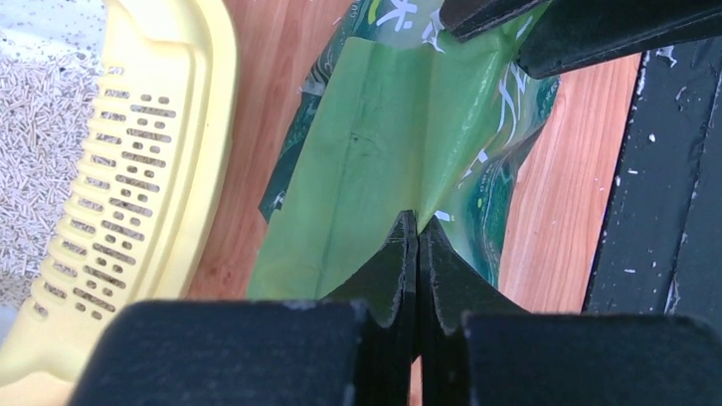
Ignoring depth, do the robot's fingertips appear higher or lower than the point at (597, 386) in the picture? The robot's fingertips are higher in the picture.
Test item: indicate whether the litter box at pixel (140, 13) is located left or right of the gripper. For alignment with the litter box at pixel (140, 13), the direction of travel is left.
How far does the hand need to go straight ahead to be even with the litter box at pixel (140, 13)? The litter box at pixel (140, 13) lies ahead of the gripper tips, along the gripper axis, by 11.2 cm.
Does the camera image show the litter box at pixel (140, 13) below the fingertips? No.
